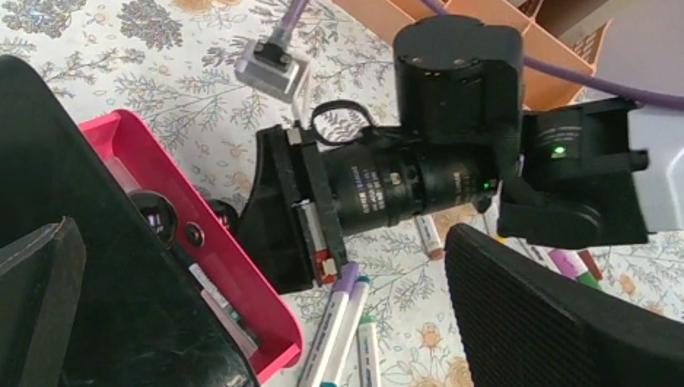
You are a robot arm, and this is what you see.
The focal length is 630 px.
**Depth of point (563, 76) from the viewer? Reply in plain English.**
From the viewpoint of this photo, point (563, 76) is 49.4 centimetres away.

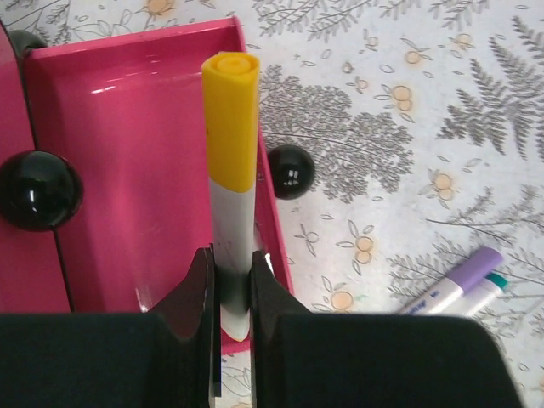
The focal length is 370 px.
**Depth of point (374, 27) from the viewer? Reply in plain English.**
From the viewpoint of this photo, point (374, 27) is 23.6 centimetres away.

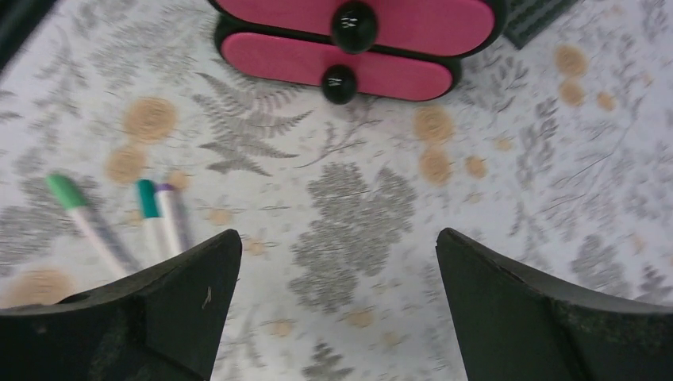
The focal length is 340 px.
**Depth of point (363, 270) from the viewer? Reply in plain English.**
From the viewpoint of this photo, point (363, 270) is 26.7 centimetres away.

